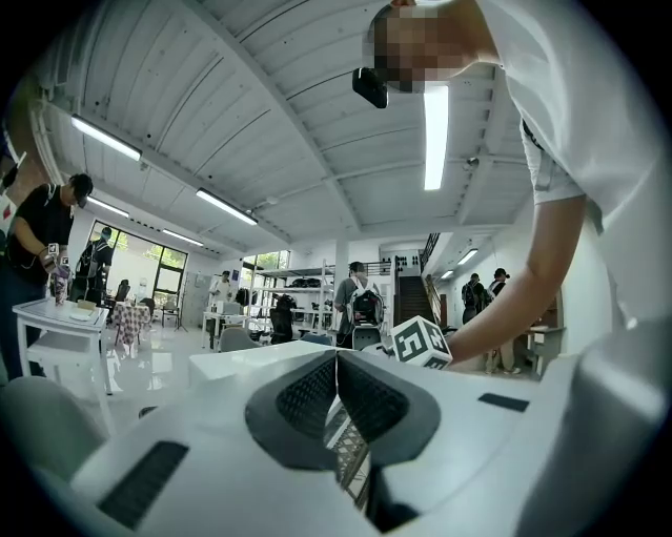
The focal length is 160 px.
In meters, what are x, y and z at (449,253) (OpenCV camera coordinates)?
(3.290, -0.438, 4.044)

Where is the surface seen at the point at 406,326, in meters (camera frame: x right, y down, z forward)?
(0.118, 0.096, 0.244)

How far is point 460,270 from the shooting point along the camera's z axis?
4.451 meters

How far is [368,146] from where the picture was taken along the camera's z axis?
163.8 cm

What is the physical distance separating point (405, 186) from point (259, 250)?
4236mm

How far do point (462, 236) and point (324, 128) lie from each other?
12.258 feet

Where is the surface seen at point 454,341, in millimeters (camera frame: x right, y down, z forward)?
(218, 132, 236)

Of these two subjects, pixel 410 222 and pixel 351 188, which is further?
pixel 410 222

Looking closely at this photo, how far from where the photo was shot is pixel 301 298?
405.8 centimetres

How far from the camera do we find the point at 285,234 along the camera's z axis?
4.003 m

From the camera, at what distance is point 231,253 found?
4862 mm

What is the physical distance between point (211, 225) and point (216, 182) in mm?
1854

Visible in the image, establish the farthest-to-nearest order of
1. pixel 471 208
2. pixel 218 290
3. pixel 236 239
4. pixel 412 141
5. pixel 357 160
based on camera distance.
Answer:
pixel 236 239, pixel 218 290, pixel 471 208, pixel 357 160, pixel 412 141

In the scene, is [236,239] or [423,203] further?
[236,239]

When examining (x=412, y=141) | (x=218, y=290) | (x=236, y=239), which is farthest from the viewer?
(x=236, y=239)

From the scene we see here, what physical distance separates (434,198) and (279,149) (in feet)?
8.243

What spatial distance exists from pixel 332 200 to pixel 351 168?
76.5cm

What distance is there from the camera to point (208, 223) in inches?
131.91

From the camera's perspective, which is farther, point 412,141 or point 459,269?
point 459,269

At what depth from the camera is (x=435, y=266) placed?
445.5 cm

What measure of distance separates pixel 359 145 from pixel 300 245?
2.814 meters

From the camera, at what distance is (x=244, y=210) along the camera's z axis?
2873 millimetres

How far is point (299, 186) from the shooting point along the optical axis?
2.366m
